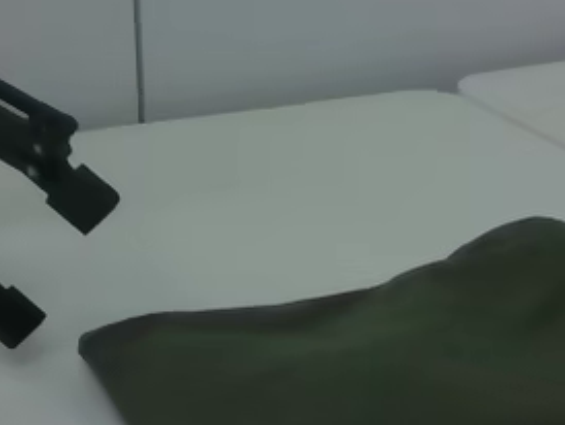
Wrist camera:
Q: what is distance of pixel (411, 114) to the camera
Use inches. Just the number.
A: 30.1
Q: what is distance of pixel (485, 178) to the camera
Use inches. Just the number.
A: 26.0
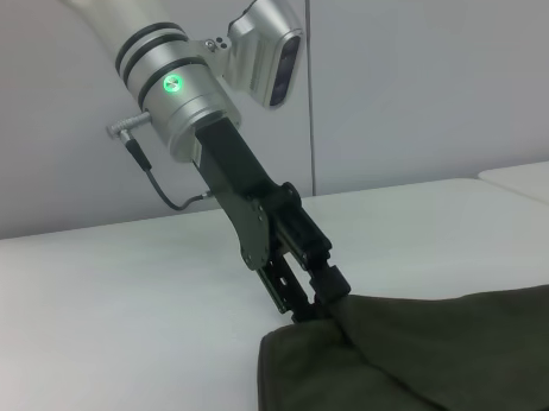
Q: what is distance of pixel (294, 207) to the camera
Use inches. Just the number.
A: 19.0
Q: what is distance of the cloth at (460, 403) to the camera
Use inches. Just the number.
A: 15.9
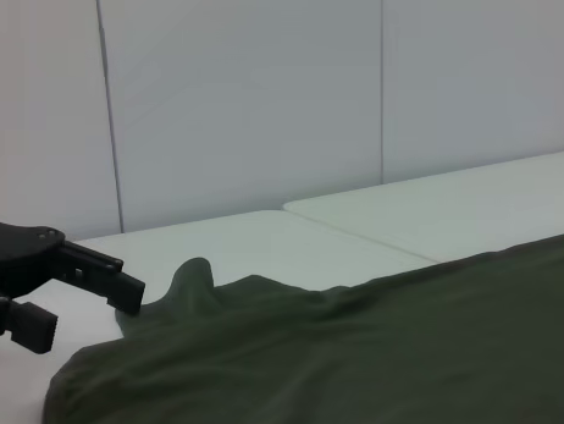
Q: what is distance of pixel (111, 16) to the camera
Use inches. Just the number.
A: 32.0
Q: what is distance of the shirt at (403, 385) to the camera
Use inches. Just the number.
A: 18.0
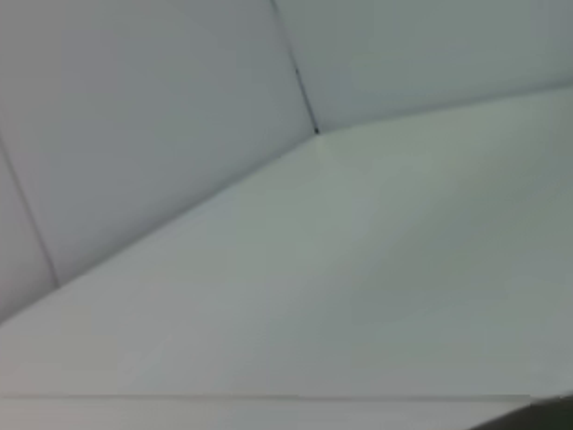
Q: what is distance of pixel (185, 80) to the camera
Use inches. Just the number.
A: 47.2
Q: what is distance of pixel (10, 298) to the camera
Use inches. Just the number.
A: 40.7
